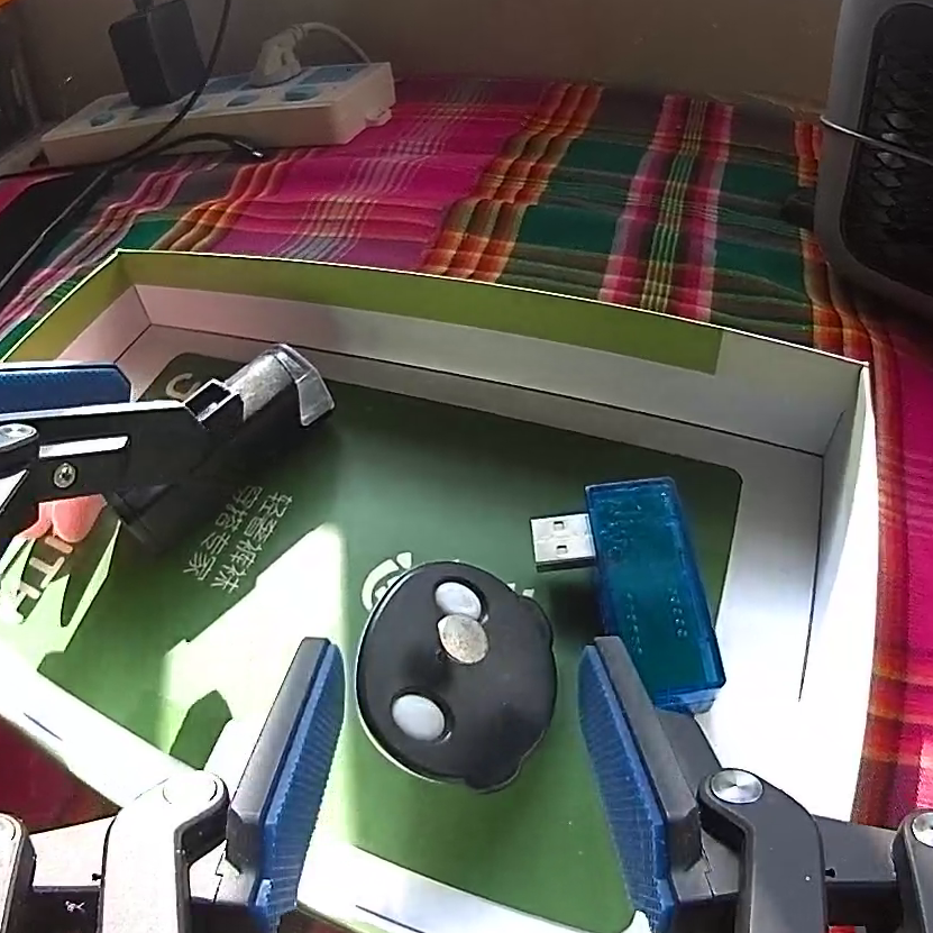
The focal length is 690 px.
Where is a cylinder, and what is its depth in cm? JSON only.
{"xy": [247, 427], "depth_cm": 17.2}
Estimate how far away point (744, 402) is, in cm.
16.6
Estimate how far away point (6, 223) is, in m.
0.322
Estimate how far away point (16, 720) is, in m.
0.109
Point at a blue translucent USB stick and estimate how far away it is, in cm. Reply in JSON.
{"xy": [651, 595], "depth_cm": 13.5}
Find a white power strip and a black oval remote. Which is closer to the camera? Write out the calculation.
White power strip: pixel (225, 107), depth ≈ 34.0 cm
Black oval remote: pixel (460, 685), depth ≈ 12.4 cm
Comparison: 12.4 < 34.0
Closer: black oval remote
